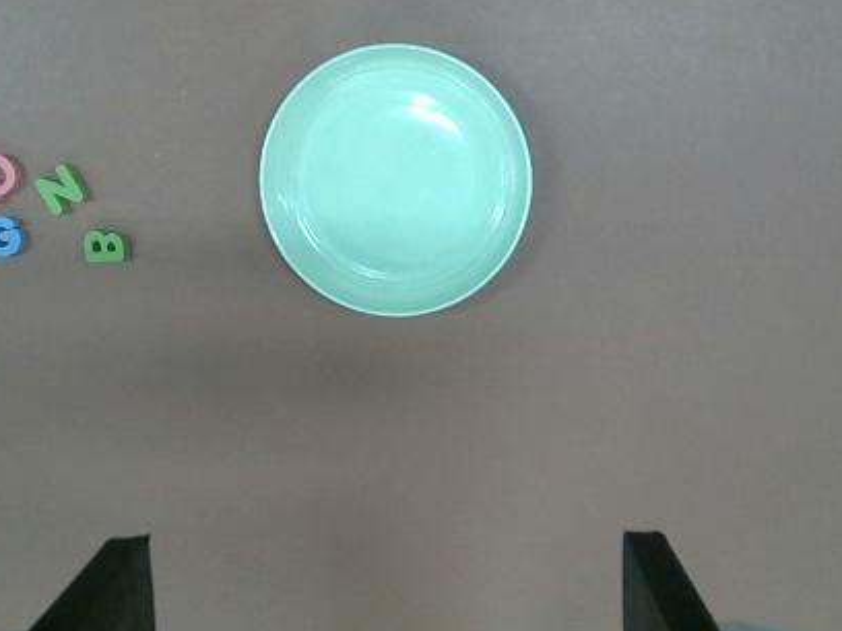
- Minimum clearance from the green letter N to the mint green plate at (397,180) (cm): 14.2
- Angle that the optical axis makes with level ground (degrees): 76
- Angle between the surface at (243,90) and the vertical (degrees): 90
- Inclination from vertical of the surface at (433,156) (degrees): 89
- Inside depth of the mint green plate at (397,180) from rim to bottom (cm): 2.1
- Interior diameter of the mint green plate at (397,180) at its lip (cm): 18.6
